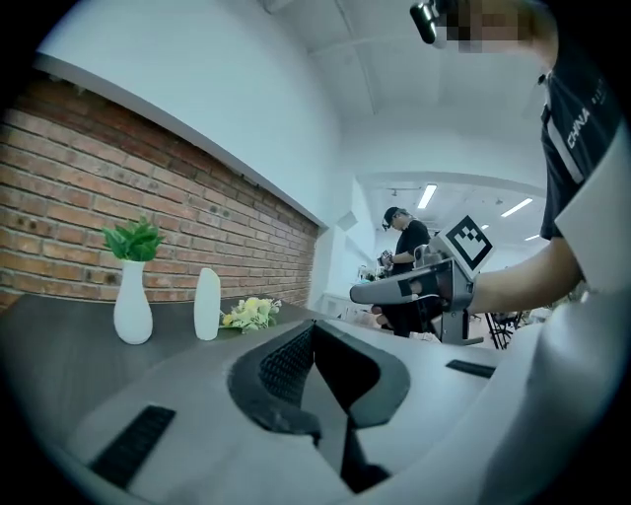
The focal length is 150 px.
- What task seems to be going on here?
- Possibly arranging flowers in vases
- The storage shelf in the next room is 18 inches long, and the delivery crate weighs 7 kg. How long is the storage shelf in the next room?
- The storage shelf is 18 inches long.
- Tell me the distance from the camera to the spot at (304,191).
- 1079 millimeters
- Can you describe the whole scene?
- A wide, round-edged view shows a dark tabletop beside a brick wall, with white vases, green leaves and pale yellow flowers on it. On the right, someone in a dark shirt reaches in with a device that has a black-and-white square marker on it. Another person in a cap and dark clothes stands further back in a bright white room.
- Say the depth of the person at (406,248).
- 1195 millimeters
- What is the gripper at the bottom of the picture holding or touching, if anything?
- Nothing
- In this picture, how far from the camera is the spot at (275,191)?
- 882 millimeters
